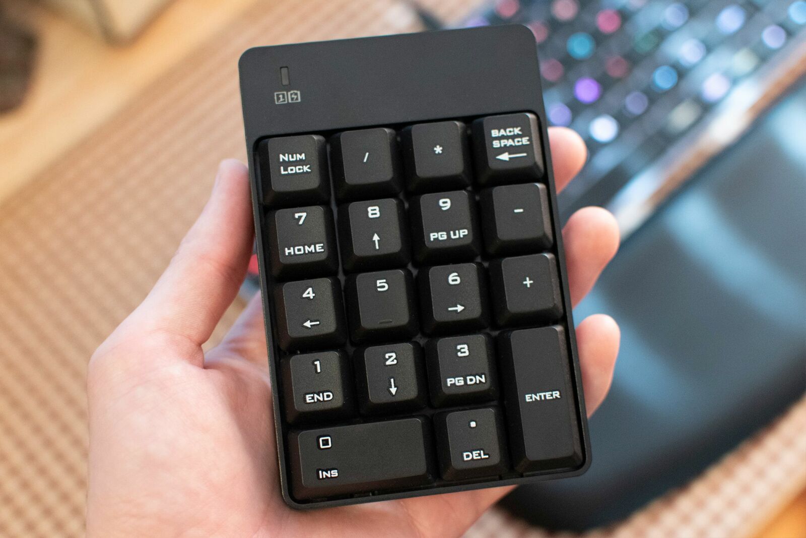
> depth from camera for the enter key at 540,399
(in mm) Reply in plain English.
Looking through the camera, the enter key at 540,399 is about 316 millimeters away.
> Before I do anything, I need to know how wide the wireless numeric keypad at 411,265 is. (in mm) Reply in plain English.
The wireless numeric keypad at 411,265 has a width of 80 millimeters.
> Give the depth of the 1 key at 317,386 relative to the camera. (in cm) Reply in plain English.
The range from the camera to the 1 key at 317,386 is 31.3 centimeters.
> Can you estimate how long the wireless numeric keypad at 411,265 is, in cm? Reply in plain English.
The object referred to as the wireless numeric keypad at 411,265 is roughly 12.0 centimeters long.
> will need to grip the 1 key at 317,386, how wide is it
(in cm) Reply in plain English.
From the image, the width of the 1 key at 317,386 is estimated at 1.8 centimeters.
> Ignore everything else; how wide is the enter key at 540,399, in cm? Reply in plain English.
The real-world width of the enter key at 540,399 is close to 1.8 centimeters.
